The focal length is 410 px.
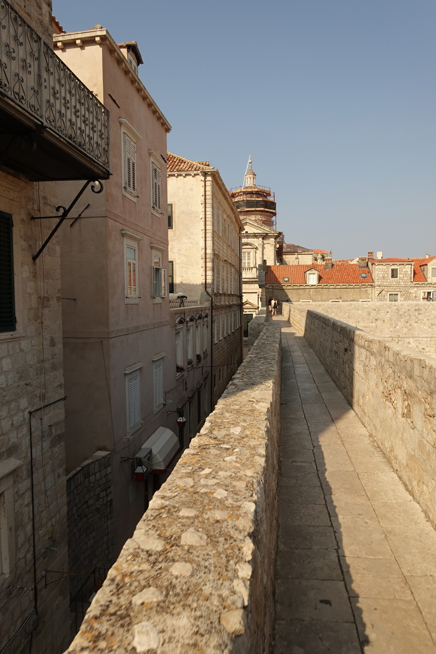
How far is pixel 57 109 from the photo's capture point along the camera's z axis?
5.96 metres

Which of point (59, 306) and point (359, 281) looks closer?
point (59, 306)

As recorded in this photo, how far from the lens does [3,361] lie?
5.86m

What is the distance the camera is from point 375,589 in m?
3.37

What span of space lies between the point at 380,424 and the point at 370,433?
2.36 ft

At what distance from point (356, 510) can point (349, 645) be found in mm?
1887

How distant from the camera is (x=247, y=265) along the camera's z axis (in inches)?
1903

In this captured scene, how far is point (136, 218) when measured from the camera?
38.2ft

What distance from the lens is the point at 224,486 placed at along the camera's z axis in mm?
2793

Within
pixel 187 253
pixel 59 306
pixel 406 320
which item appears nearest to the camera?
pixel 59 306

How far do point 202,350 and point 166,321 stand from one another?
20.3 feet

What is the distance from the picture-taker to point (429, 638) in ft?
9.37

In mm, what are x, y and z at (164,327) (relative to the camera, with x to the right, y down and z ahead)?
(-1832, 28, 14141)

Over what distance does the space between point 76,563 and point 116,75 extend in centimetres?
1126

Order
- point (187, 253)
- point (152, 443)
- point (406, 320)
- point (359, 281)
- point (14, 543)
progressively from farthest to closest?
point (359, 281)
point (406, 320)
point (187, 253)
point (152, 443)
point (14, 543)

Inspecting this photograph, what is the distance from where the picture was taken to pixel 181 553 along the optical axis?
6.89ft

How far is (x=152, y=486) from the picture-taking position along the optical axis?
11.9m

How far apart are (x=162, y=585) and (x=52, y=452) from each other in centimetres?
602

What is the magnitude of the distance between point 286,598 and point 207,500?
1.43m

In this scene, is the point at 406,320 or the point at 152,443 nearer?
the point at 152,443

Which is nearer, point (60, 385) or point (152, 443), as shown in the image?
point (60, 385)

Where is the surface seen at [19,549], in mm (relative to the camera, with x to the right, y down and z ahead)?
(-2995, 3357, 6199)

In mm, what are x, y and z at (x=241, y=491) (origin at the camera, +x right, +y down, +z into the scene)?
(154, 1095, 2723)
